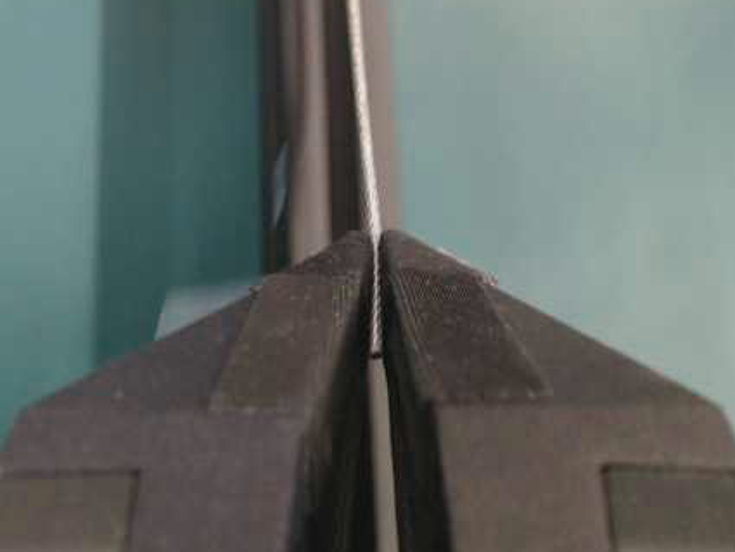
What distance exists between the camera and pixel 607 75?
25.0 centimetres

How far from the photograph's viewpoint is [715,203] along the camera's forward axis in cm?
25.1

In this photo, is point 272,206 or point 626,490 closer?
point 626,490

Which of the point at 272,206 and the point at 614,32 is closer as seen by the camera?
the point at 272,206

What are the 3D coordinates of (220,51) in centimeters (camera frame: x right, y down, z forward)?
(-3.0, -4.5, 21.9)

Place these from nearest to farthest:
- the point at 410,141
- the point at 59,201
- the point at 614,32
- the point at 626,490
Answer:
the point at 626,490
the point at 59,201
the point at 410,141
the point at 614,32

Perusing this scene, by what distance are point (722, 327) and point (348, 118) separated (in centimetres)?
8.5

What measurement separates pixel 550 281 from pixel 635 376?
0.155 m

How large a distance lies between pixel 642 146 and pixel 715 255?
29mm

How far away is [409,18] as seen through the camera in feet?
0.777

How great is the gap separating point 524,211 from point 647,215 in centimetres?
3.0

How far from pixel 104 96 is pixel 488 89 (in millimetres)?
83

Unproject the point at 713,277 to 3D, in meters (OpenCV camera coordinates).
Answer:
(0.077, 0.000, 0.246)

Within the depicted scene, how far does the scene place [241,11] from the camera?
22.3cm

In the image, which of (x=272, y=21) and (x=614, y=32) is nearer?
(x=272, y=21)

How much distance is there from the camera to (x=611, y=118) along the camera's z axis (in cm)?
24.8

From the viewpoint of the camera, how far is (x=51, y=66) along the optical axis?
8.12 inches

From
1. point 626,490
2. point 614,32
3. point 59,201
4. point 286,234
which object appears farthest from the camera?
point 614,32

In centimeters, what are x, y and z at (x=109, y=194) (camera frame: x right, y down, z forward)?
(-4.8, -1.5, 20.4)

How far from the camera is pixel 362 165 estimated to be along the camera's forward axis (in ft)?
0.589

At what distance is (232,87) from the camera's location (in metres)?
0.218

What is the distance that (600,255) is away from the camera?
0.237 metres

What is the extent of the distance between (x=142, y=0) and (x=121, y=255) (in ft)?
0.173
